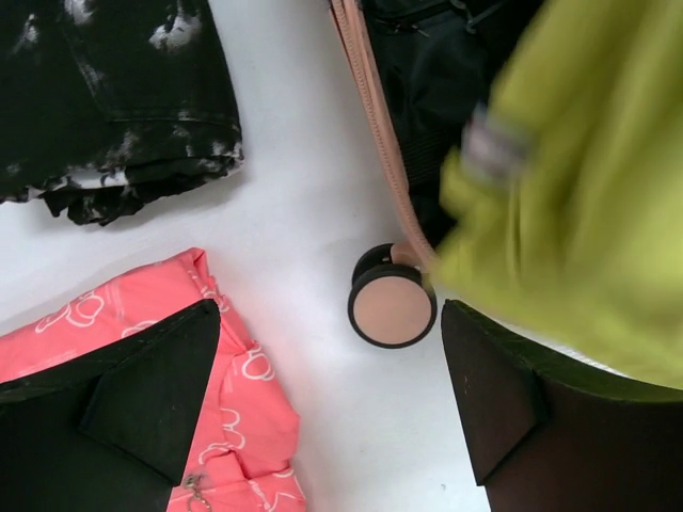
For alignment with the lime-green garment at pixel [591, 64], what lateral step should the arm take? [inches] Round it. right 4 in
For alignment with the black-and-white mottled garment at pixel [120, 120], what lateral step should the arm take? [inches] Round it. left 5 in
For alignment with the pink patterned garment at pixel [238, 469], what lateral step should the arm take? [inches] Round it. left 3 in
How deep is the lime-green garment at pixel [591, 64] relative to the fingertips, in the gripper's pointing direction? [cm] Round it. about 7 cm
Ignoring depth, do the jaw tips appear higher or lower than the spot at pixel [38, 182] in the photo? lower
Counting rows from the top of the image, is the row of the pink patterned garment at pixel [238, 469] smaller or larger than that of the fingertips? larger
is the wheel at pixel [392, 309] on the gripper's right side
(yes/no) yes
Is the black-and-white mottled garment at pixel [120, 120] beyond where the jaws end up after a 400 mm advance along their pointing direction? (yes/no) no
